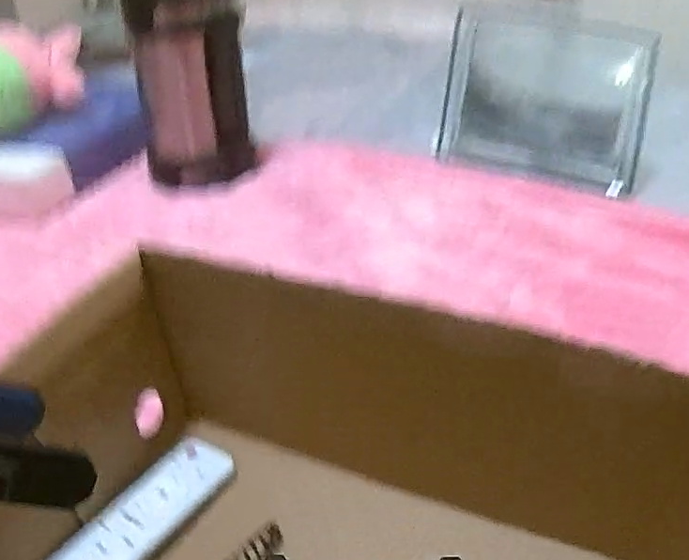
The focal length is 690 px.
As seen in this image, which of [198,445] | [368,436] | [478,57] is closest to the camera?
[368,436]

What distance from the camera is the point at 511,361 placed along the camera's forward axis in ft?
0.950

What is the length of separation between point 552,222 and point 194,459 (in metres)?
0.376

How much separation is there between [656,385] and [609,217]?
0.386 metres

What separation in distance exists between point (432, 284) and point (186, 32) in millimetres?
356

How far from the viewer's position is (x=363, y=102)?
3.058ft

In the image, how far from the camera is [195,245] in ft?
2.053

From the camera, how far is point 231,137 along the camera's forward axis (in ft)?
2.387

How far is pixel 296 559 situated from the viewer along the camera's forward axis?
34.2 cm

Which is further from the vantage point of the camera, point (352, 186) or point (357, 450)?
point (352, 186)

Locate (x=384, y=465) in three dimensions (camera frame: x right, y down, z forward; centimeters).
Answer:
(2.1, 9.9, 36.9)

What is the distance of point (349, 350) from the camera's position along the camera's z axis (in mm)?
334

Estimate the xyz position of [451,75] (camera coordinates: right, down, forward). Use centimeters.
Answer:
(11.5, -22.9, 75.5)

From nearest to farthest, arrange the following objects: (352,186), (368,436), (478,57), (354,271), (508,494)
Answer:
(508,494), (368,436), (354,271), (352,186), (478,57)

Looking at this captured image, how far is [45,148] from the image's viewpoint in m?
0.739

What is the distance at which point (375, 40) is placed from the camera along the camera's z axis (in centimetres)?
123.0

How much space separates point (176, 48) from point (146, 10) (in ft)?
0.163

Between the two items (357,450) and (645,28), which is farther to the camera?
(645,28)

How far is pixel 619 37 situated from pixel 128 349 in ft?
1.893

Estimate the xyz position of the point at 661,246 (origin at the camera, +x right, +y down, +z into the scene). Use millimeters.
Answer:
(273, -37, 571)

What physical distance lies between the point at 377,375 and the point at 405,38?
1.052 m

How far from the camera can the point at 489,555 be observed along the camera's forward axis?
332 millimetres

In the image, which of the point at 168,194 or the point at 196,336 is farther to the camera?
the point at 168,194
